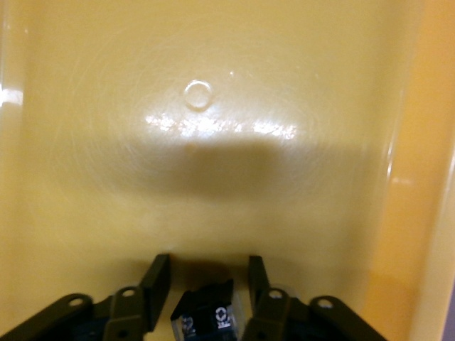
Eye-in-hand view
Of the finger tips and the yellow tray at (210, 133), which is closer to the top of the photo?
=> the yellow tray at (210, 133)
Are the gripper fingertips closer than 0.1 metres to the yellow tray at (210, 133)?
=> yep
